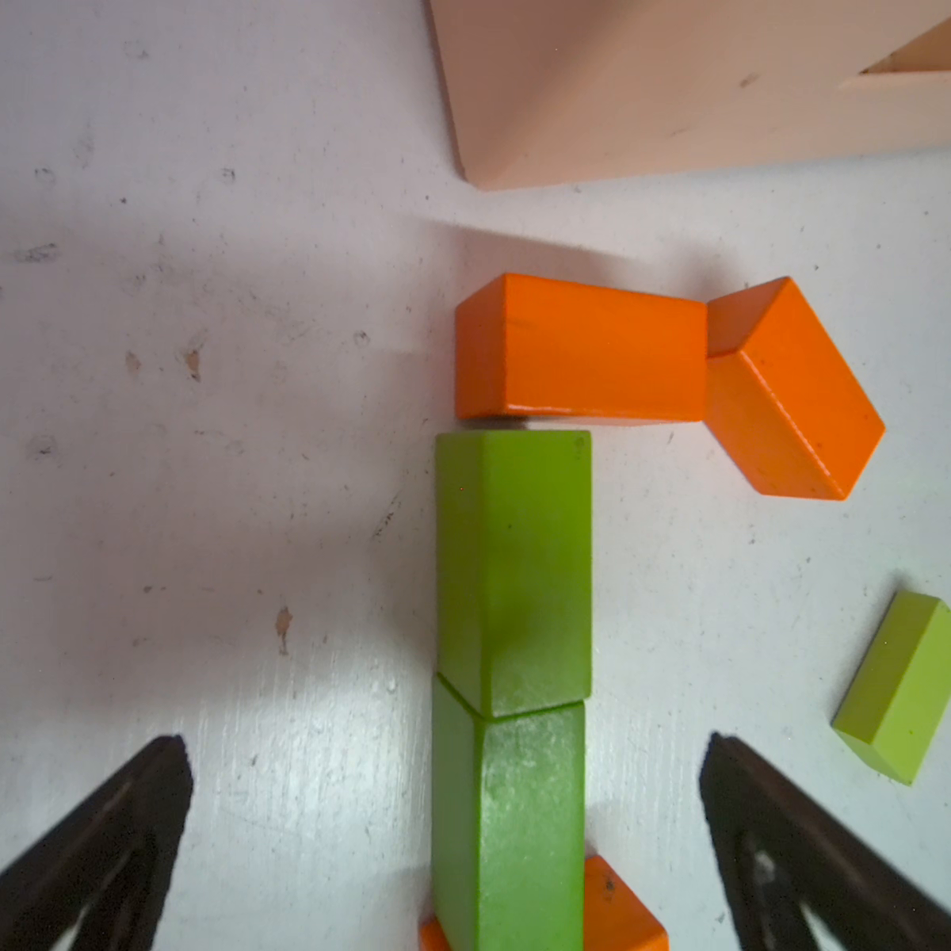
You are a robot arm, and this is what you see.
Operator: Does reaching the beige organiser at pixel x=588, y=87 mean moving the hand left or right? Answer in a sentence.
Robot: Relative to the end effector, the beige organiser at pixel x=588, y=87 falls on the right.
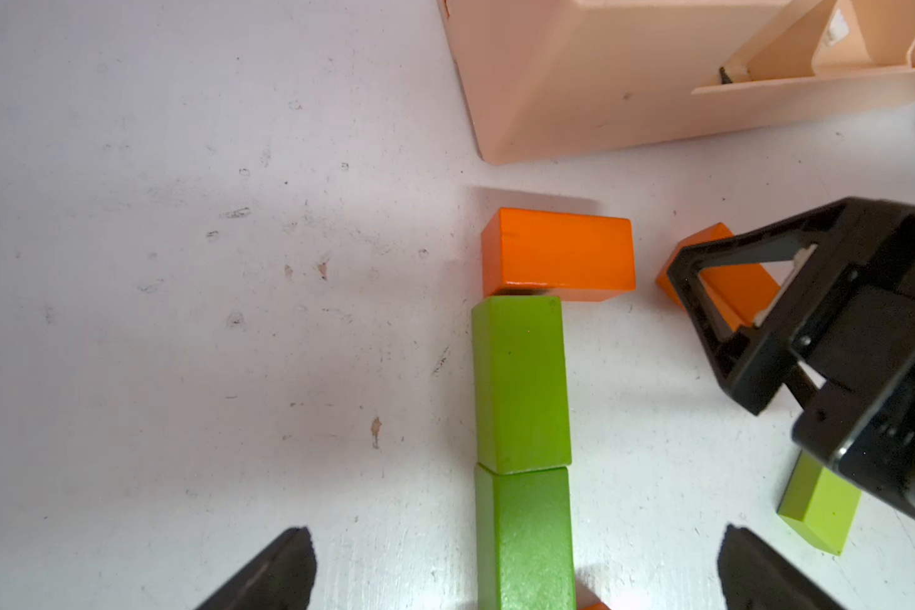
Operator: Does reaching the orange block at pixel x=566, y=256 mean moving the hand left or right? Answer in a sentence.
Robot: Relative to the end effector, the orange block at pixel x=566, y=256 falls on the right.
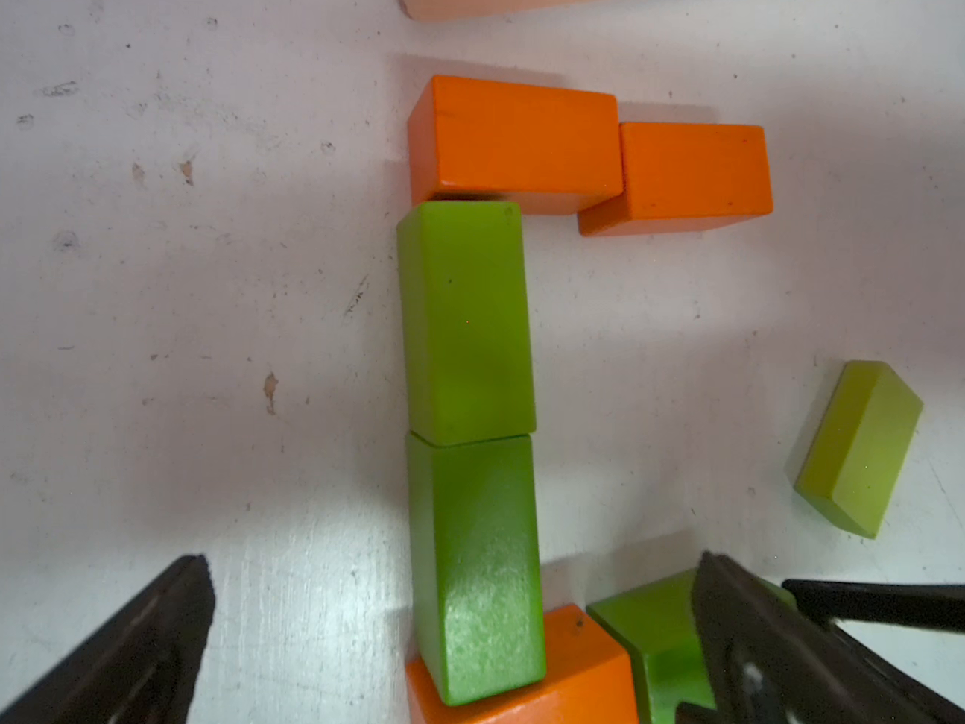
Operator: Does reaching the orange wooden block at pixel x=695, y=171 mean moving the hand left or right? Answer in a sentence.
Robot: Relative to the end effector, the orange wooden block at pixel x=695, y=171 falls on the right.
